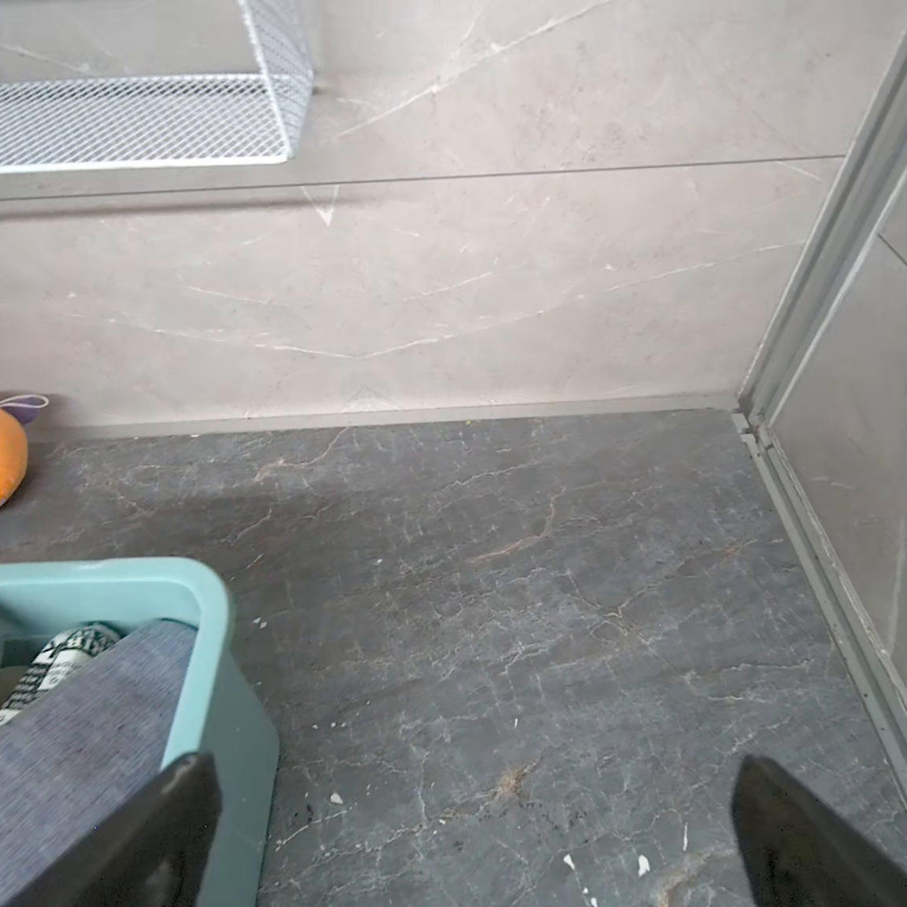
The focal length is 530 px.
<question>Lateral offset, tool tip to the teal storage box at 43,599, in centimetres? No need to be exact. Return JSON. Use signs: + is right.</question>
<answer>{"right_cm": -23}</answer>
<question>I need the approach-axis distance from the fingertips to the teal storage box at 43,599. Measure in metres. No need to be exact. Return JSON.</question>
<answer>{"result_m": 0.16}</answer>
